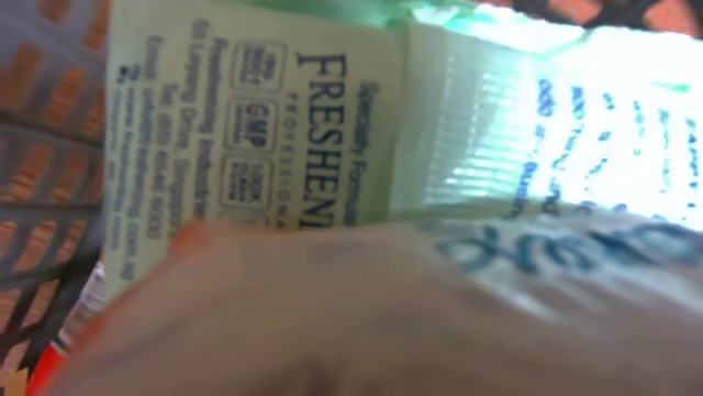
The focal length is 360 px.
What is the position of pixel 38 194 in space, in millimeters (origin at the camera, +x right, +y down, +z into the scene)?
(-145, -2, 162)

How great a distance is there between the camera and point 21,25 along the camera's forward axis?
0.125 meters

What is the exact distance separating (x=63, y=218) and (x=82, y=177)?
0.91 inches

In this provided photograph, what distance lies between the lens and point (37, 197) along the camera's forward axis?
0.534 feet

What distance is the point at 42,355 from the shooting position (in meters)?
0.196

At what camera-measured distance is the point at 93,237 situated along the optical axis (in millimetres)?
213

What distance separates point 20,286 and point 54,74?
0.107 m

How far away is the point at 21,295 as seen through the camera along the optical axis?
0.582 ft

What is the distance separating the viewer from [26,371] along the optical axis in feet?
0.643

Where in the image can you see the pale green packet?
[275,121]

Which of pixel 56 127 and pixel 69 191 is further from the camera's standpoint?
pixel 69 191

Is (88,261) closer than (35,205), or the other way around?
(35,205)

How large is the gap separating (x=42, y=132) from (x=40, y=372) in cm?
13.7

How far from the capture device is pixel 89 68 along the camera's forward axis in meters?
0.160

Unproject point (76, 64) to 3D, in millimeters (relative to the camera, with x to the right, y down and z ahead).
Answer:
(-120, -59, 153)

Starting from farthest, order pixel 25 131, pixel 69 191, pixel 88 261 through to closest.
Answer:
pixel 88 261 > pixel 69 191 > pixel 25 131

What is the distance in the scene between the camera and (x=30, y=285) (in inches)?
7.11
